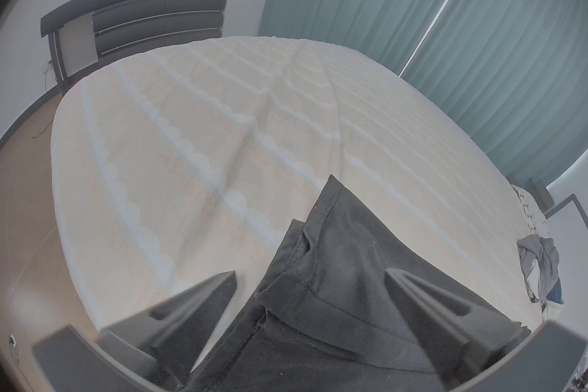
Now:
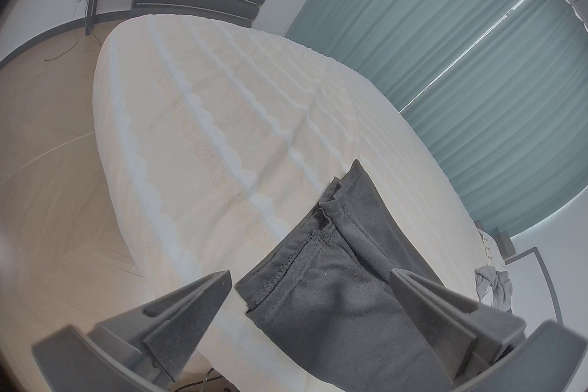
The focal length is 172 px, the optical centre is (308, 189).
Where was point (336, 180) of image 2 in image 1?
[297, 220]
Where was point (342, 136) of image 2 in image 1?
[314, 138]
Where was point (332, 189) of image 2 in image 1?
[289, 240]
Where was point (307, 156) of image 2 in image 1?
[252, 195]
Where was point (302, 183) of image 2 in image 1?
[243, 244]
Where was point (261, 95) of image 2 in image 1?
[191, 125]
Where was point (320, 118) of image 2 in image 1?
[278, 124]
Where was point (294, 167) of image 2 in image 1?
[230, 223]
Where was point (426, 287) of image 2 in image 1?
on the gripper
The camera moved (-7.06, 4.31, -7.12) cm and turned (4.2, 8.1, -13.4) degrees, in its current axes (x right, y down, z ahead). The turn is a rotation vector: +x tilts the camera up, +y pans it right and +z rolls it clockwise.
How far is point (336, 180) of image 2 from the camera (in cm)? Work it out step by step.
Same point in image 1: (297, 220)
Lens distortion: small
Corrected for the turn = (297, 220) rotated by (-4.2, -8.1, 13.4) degrees = (263, 228)
Disparity in x = 263 − 336 = -73 px
Pixels from centre = 263 − 308 = -45 px
Depth = (focal length × move right − pixels from centre × move ahead) ÷ disparity = (172 × (-7.06) − (-45) × (-7.12)) ÷ (-73) = (-1214.32 − 320.4) ÷ (-73) = -1534.72 ÷ (-73) = 21.0 cm
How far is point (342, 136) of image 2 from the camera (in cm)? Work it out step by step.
Same point in image 1: (314, 138)
Lens distortion: small
Corrected for the turn = (314, 138) rotated by (-4.2, -8.1, 13.4) degrees = (300, 151)
Disparity in x = 300 − 342 = -42 px
Pixels from centre = 300 − 308 = -8 px
Depth = (focal length × move right − pixels from centre × move ahead) ÷ disparity = (172 × (-7.06) − (-8) × (-7.12)) ÷ (-42) = (-1214.32 − 56.96) ÷ (-42) = -1271.28 ÷ (-42) = 30.3 cm
